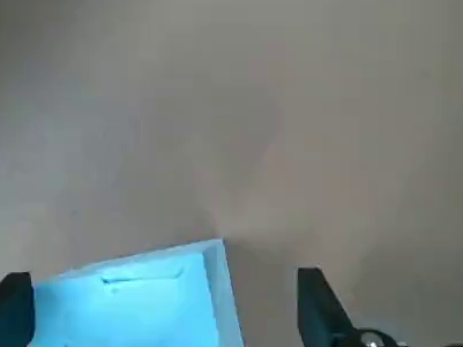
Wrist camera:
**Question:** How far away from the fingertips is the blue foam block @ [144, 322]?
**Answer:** 1.8 cm

